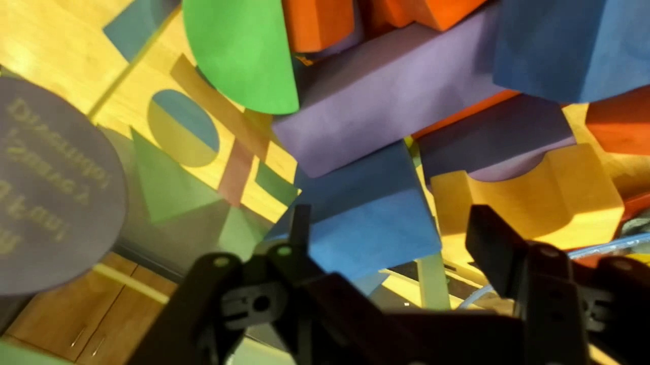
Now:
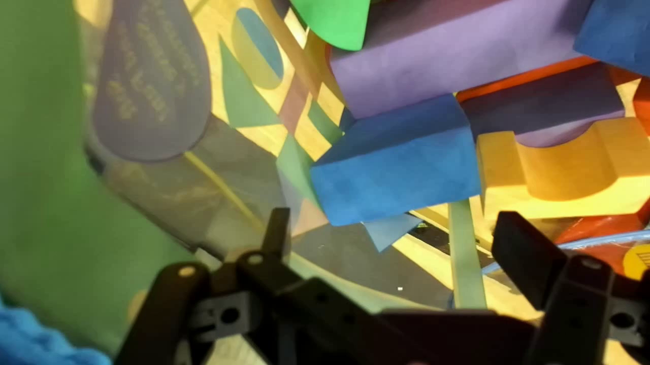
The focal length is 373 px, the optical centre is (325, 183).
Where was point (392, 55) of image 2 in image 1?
[331, 109]
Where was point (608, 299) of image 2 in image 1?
on the gripper
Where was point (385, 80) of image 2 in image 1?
[330, 133]
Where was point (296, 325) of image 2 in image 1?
on the gripper
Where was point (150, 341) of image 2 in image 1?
on the gripper
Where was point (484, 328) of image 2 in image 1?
on the gripper
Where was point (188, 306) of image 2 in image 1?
on the gripper
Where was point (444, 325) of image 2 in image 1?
on the gripper
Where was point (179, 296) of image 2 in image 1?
on the gripper
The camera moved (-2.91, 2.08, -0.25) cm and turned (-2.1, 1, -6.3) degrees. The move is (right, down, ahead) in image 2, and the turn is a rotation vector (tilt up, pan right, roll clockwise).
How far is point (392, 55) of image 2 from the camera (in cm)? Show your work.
In image 1: (331, 109)
Lens distortion: small
Without the rotation = (331, 109) rotated by (2.1, -1, 6.3) degrees = (333, 95)
Disparity in x = 333 - 392 = -59 px
Pixels from centre = 333 - 325 = 8 px
Depth = (focal length × move right - pixels from centre × move ahead) / disparity = (373 × (-2.91) - 8 × (-0.25)) / (-59) = (-1085.43 - (-2)) / (-59) = -1083.43 / (-59) = 18.4 cm
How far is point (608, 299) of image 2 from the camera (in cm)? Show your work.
In image 1: it moves with the camera, so can't triangulate
Estimated depth ≈ 9.2 cm
